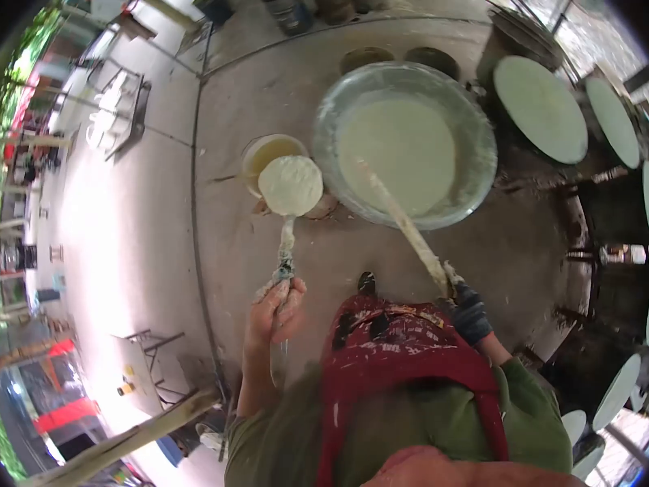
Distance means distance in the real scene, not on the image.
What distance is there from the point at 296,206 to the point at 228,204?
1.372 metres

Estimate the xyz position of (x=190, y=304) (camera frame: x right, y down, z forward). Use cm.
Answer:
(-100.6, 44.0, 163.7)

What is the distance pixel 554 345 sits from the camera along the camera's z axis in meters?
1.059

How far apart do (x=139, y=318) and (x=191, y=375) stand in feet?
2.738

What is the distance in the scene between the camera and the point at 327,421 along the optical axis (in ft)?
0.701

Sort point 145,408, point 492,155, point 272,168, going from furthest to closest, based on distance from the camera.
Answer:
point 145,408, point 492,155, point 272,168

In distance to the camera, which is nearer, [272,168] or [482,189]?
[272,168]

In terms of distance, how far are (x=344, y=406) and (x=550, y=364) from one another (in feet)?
4.823

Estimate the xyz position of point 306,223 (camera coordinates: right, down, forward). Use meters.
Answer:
(-0.100, -0.109, 1.374)

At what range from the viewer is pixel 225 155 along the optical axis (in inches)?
62.11

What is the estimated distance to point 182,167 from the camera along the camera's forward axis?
1690 mm

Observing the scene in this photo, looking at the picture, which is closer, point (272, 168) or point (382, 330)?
point (272, 168)

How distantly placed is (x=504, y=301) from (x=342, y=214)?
1083mm

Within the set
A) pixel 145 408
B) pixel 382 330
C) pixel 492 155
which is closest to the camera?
pixel 382 330

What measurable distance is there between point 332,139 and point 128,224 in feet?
7.527

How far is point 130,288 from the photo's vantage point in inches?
76.35

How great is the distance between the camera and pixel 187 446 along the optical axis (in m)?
1.281

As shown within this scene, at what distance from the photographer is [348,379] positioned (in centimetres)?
27.9

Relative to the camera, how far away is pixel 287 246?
14.05 inches

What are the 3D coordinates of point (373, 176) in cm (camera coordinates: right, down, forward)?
(9.6, -13.3, 47.4)

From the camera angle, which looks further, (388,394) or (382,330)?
(382,330)

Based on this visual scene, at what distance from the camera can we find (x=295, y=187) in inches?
14.84

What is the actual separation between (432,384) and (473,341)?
0.679 ft
